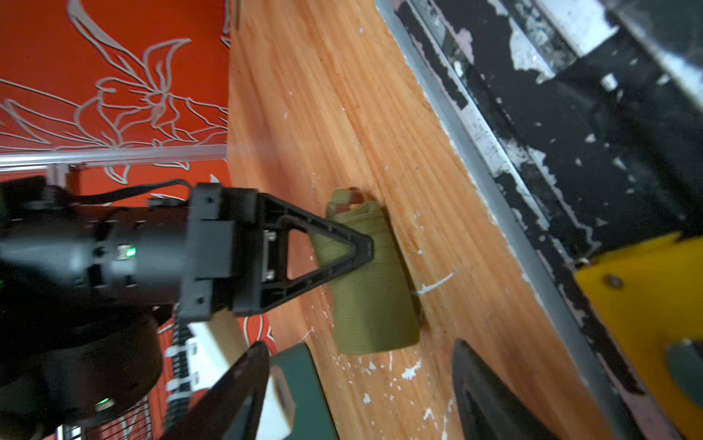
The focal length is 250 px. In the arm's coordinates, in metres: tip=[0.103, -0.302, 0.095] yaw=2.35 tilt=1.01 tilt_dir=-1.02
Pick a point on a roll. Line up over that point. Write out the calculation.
Roll: pixel (370, 293)
Where the gripper would land: (475, 287)
Gap right in the picture: about -0.048 m
Gap up in the picture: about -0.017 m
Picture right, in the arm's axes = (cos(yaw), sin(yaw)) = (cos(2.35), sin(2.35)) = (-0.703, 0.711)
Picture up, in the arm's axes = (-sin(yaw), cos(yaw)) = (-0.711, -0.703)
Move = gap right * picture right + gap up * picture up = -0.048 * (-0.703, 0.711) + (-0.017) * (-0.711, -0.703) = (0.046, -0.022) m
Goal = tip + move = (0.103, -0.302) + (0.046, -0.022) = (0.149, -0.324) m
Length of the move = sqrt(0.046^2 + (-0.022)^2) = 0.051 m
Lined up to begin with (within 0.02 m)? 0.051 >= 0.02, so no
